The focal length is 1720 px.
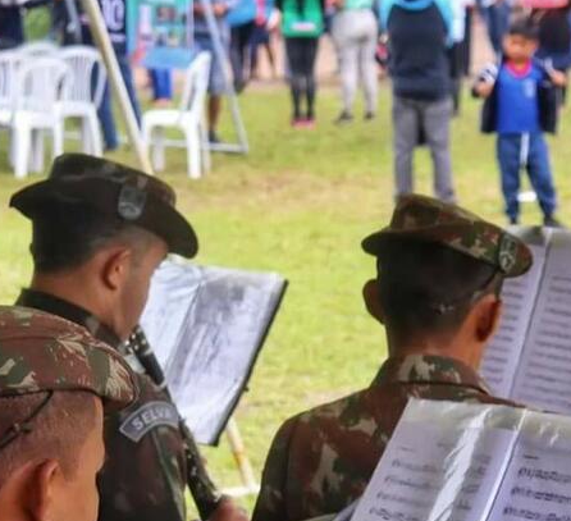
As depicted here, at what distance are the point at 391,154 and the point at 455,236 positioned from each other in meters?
12.7

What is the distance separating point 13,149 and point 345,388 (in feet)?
22.7

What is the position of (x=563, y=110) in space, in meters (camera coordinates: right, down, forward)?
(3.06, -1.65, 18.86)

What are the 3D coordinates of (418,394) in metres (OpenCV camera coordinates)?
(0.24, 0.25, 3.15)

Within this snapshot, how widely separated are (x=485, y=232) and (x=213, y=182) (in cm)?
1104

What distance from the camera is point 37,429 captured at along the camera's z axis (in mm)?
1916

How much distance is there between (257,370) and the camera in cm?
840

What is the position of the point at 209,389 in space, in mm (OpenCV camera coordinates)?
(-199, 339, 4502)

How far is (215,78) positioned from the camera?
16.2 metres

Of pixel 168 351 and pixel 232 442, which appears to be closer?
pixel 168 351

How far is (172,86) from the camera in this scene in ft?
63.7

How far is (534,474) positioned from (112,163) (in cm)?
151

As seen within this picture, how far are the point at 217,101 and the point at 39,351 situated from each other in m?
14.5

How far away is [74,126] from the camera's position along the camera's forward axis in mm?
16597

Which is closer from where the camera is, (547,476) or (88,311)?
(547,476)

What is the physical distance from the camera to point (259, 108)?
19.5 m

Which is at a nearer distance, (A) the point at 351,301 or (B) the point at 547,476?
(B) the point at 547,476

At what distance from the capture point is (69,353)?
1968 mm

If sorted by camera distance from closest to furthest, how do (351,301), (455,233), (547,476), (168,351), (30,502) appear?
1. (30,502)
2. (547,476)
3. (455,233)
4. (168,351)
5. (351,301)

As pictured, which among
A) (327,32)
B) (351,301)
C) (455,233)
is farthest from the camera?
(327,32)

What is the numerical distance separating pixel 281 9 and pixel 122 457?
15645 millimetres

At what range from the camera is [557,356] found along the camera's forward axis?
4.03 m

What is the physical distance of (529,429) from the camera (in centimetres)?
275
